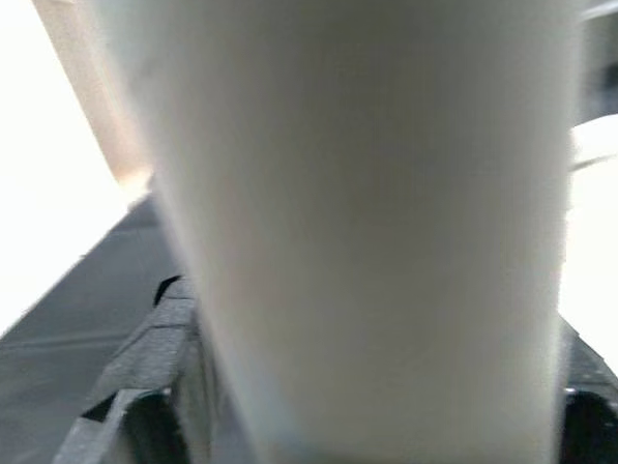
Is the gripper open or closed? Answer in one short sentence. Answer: The gripper is open, with its two fingers spread apart on either side of the pale object.
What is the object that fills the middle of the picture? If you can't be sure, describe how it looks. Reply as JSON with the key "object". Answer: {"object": "a blurry, pale greyish-beige object with a smooth surface that narrows toward the bottom, possibly a cup or tube"}
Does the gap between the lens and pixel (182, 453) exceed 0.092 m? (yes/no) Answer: No.
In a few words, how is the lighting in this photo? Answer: Bright, with overexposed white areas at the sides.
